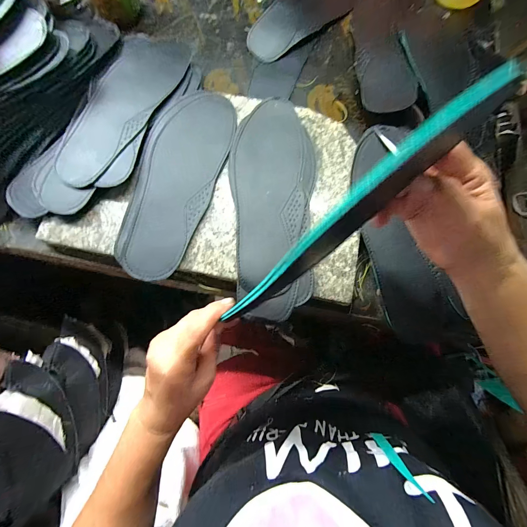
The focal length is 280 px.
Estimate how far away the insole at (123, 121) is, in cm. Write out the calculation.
Edge pixels: (172, 41), (67, 185)
True span ≈ 25.3 cm
Span in pixels = √((172 − 67)² + (185 − 41)²) = 178 px
Depth = focal length × true span / span in pixels = 280 × 25.3 / 178 = 39.8 cm
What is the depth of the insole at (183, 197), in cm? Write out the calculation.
Edge pixels: (208, 92), (138, 279)
True span ≈ 26.8 cm
Span in pixels = √((208 − 138)² + (279 − 92)²) = 200 px
Depth = focal length × true span / span in pixels = 280 × 26.8 / 200 = 37.5 cm
